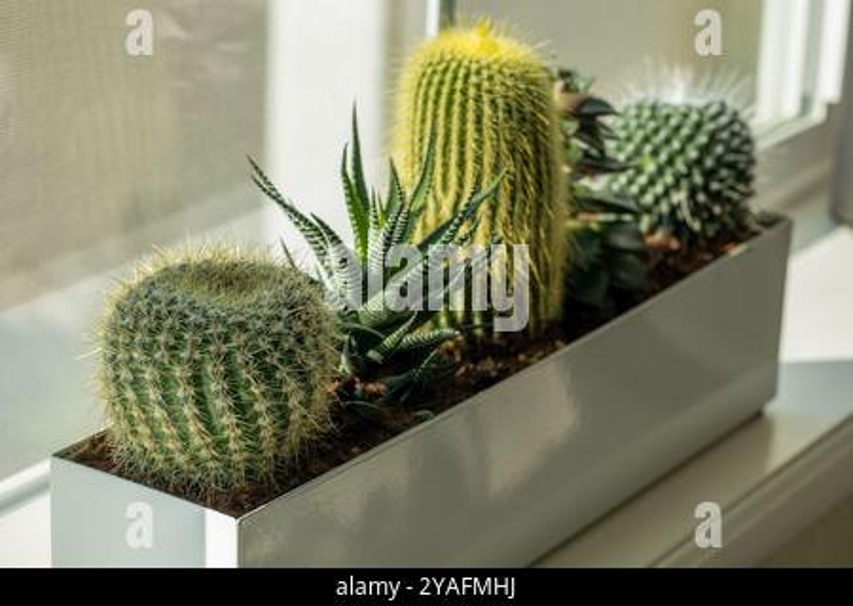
I need the actual distance from the rectangular metal planter at (490, 447) to the spot at pixel (154, 50), not the on-screen one. [inches] Number only. -> 8.6
please estimate depth for the spot at pixel (785, 497)
[inches] Number only. -> 49.7
need distance the spot at pixel (23, 444) to the pointed succulent leaf at (355, 209)
[inches] Number only. -> 6.8
Is the rectangular metal planter more than 20 inches from where the picture was taken? -> yes
